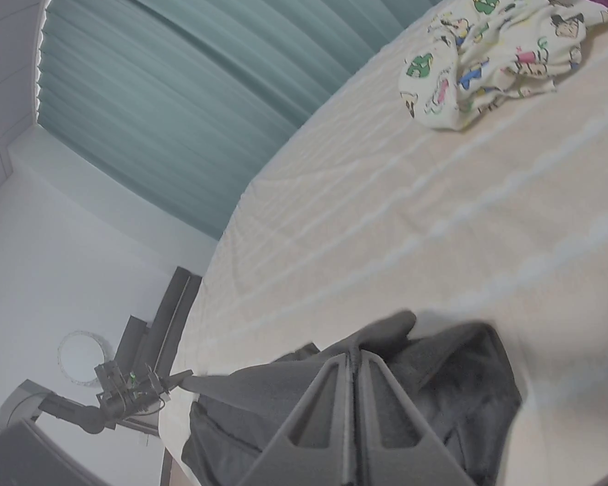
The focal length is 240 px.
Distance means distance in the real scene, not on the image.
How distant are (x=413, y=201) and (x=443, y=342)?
6.47 inches

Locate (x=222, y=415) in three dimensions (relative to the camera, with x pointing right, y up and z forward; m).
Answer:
(-0.145, -0.283, 0.343)

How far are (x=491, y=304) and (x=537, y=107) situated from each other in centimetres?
20.5

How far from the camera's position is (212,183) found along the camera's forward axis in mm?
2010

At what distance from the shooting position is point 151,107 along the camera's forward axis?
1495 mm

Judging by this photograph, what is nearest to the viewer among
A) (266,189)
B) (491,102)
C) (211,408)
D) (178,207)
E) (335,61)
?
(491,102)

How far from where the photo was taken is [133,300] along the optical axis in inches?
79.92

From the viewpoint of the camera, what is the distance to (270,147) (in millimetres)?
1680

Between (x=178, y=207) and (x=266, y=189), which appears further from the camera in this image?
(x=178, y=207)

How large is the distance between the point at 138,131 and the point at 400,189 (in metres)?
2.173

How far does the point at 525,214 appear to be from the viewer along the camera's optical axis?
128 millimetres

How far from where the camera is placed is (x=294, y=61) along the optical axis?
1.196 m

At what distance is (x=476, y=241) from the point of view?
6.22 inches

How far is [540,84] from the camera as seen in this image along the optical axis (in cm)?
13.4

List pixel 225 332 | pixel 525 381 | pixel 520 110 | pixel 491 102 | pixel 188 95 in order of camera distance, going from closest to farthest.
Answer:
pixel 525 381 < pixel 520 110 < pixel 491 102 < pixel 225 332 < pixel 188 95

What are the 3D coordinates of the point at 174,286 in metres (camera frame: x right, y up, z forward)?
(-1.276, -0.425, 2.239)

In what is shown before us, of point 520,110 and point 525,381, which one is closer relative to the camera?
point 525,381

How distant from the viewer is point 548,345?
0.086 m

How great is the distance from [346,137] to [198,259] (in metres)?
2.364

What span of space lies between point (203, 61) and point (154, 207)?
1616mm

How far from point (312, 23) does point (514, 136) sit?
1.407 m

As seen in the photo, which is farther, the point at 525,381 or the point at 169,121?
the point at 169,121

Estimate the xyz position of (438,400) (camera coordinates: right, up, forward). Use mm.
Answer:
(77, -98, 114)
